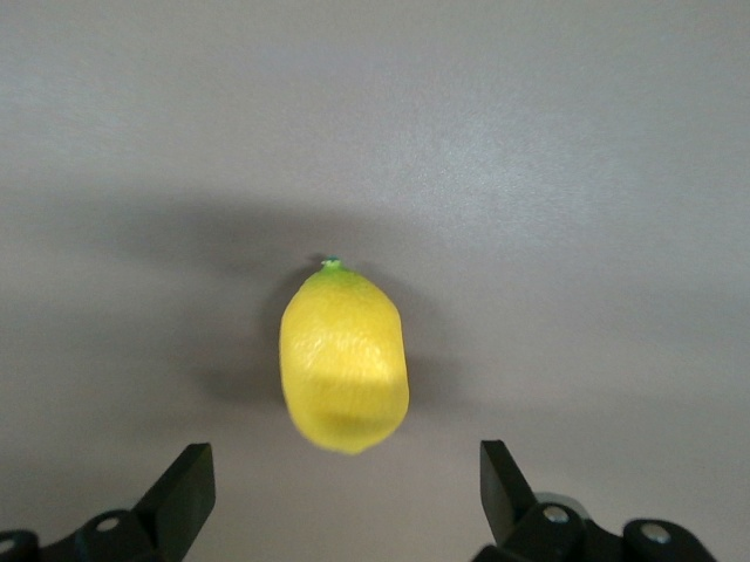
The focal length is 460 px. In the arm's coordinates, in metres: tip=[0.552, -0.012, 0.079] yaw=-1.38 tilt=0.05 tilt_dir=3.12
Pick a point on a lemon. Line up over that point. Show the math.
Lemon: pixel (343, 364)
Where the gripper would land: (351, 421)
Error right in the picture ≈ -0.003 m
Error up in the picture ≈ 0.024 m
Picture right, in the arm's axes = (cos(yaw), sin(yaw)) = (cos(-1.38), sin(-1.38)) = (0.190, -0.982)
Picture up, in the arm's axes = (-sin(yaw), cos(yaw)) = (0.982, 0.190)
Move = error right × picture right + error up × picture up = -0.003 × (0.190, -0.982) + 0.024 × (0.982, 0.190) = (0.023, 0.008) m
New position = tip + move = (0.552, -0.012) + (0.023, 0.008) = (0.575, -0.004) m
Length of the move = √(0.023² + 0.008²) = 0.024 m
Already lined up (within 0.02 m)? 0.024 ≥ 0.02, so no
